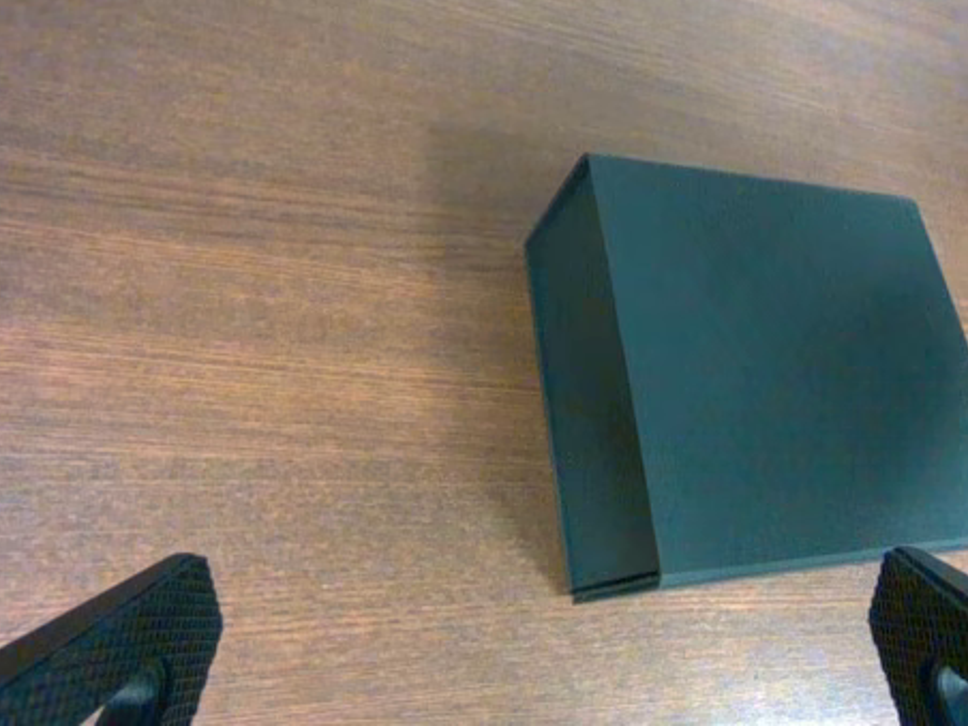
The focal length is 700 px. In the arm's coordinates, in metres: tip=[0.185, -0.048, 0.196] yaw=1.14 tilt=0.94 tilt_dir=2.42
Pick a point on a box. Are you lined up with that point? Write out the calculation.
Box: at (774, 429)
Going straight down, the gripper lands at: (353, 630)
Error right in the picture ≈ 0.147 m
Error up in the picture ≈ 0.077 m
Picture right, in the arm's axes = (cos(yaw), sin(yaw)) = (cos(1.14), sin(1.14)) = (0.418, 0.909)
Picture up, in the arm's axes = (-sin(yaw), cos(yaw)) = (-0.909, 0.418)
Move = error right * picture right + error up * picture up = 0.147 * (0.418, 0.909) + 0.077 * (-0.909, 0.418) = (-0.009, 0.166) m
Target = tip + move = (0.185, -0.048) + (-0.009, 0.166) = (0.176, 0.118) m
Length of the move = sqrt((-0.009)^2 + 0.166^2) = 0.166 m
Lined up (within 0.02 m)? 0.166 >= 0.02, so no
